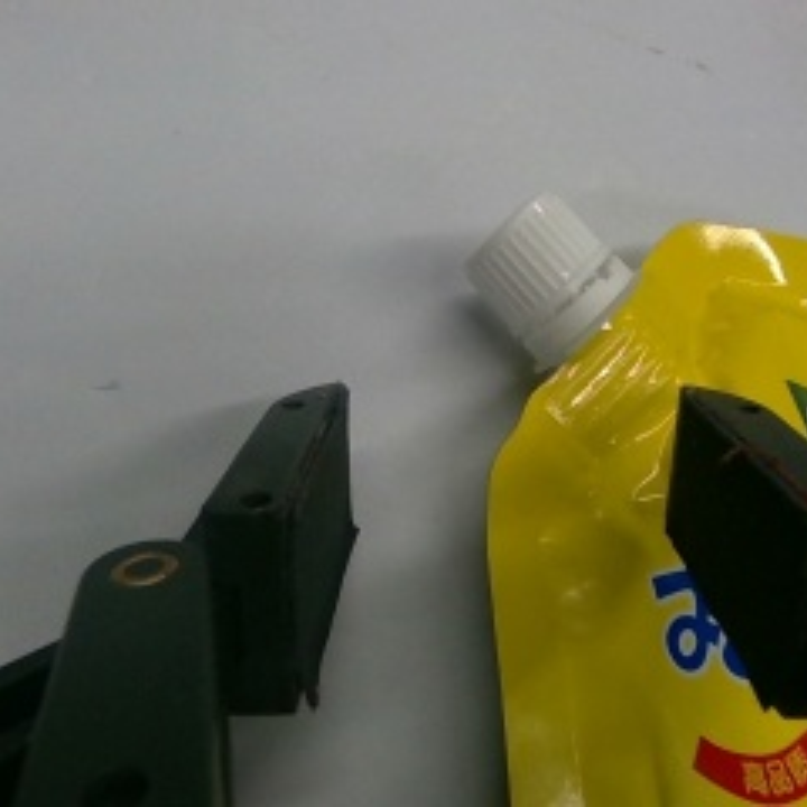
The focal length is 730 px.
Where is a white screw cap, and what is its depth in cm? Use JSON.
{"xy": [546, 277], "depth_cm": 11.7}
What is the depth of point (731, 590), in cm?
8.0
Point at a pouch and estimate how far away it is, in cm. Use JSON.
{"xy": [600, 640], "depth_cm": 10.0}
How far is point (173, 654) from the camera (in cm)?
5.5
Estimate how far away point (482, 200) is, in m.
0.15
